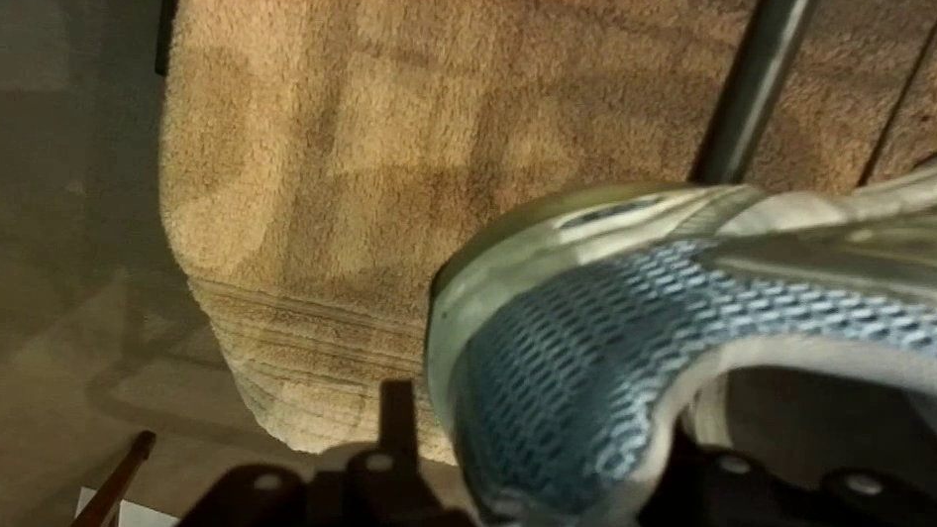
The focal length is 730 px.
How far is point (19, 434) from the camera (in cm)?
136.4
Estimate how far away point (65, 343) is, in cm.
127.3
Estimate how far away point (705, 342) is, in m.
0.128
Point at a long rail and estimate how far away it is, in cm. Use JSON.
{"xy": [757, 84], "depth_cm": 18.6}
